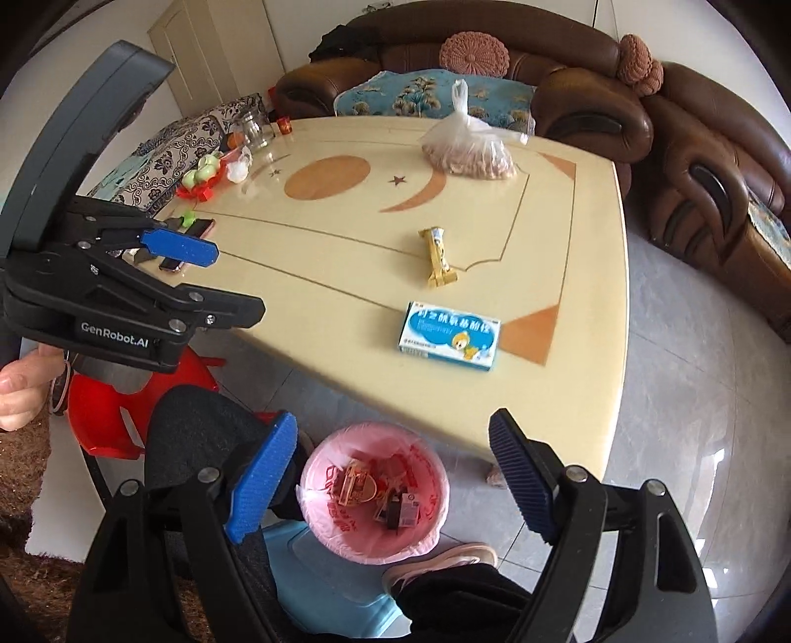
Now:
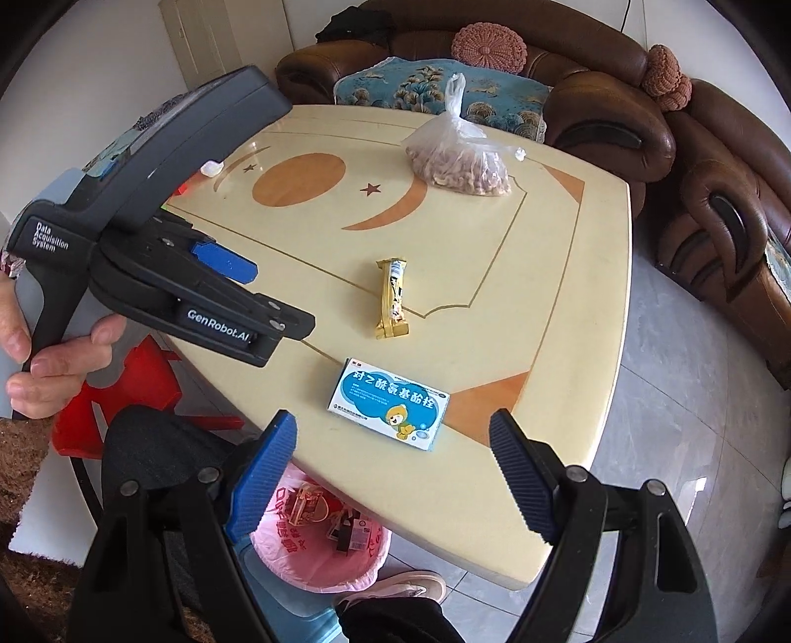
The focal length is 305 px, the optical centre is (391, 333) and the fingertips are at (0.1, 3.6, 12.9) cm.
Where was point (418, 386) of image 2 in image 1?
[474, 316]
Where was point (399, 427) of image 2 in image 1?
[464, 350]
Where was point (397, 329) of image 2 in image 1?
[447, 278]
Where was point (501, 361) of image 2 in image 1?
[535, 298]
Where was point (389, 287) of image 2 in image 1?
[435, 247]
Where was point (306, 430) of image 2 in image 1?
[375, 370]
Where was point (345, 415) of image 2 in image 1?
[415, 347]
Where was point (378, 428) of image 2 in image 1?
[446, 353]
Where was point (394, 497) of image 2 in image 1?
[465, 417]
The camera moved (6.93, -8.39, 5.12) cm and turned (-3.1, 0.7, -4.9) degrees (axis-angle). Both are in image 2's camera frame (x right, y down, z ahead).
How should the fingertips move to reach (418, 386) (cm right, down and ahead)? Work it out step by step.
In image 1: (474, 316)
Lens distortion: small
With the camera's turn undone = (474, 316) rotated by (3.1, -0.7, 4.9) degrees = (472, 306)
Shift in y = 306 - 386 = -80 px
Pixels from centre = 306 - 333 = -27 px
Depth = (focal length × move down - pixels from centre × move ahead) / shift = (305 × (-8.39) - (-27) × 5.12) / (-80) = (-2558.95 - (-138.24)) / (-80) = -2420.71 / (-80) = 30.3 cm
Right of the camera = (x - centre x) × depth / focal length = (418 - 391) × 30.3 / 305 = 2.7 cm
Down from the camera = (y - centre y) × depth / focal length = (386 - 333) × 30.3 / 305 = 5.3 cm
From the fingertips = (right, down, depth) - fingertips = (2.7, 5.3, 30.3) - (0.1, 3.6, 12.9) = (2.6, 1.7, 17.4) cm
Between the fingers? no
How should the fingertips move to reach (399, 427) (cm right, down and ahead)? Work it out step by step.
In image 1: (464, 350)
Lens distortion: small
With the camera's turn undone = (464, 350) rotated by (3.1, -0.7, 4.9) degrees = (459, 339)
Shift in y = 339 - 427 = -88 px
Pixels from centre = 339 - 333 = 6 px
Depth = (focal length × move down - pixels from centre × move ahead) / shift = (305 × (-8.39) - 6 × 5.12) / (-88) = (-2558.95 - 30.72) / (-88) = -2589.67 / (-88) = 29.4 cm
Right of the camera ≈ 0.8 cm
Down from the camera ≈ 9.3 cm
From the fingertips = (right, down, depth) - fingertips = (0.8, 9.3, 29.4) - (0.1, 3.6, 12.9) = (0.7, 5.7, 16.5) cm
Between the fingers? no
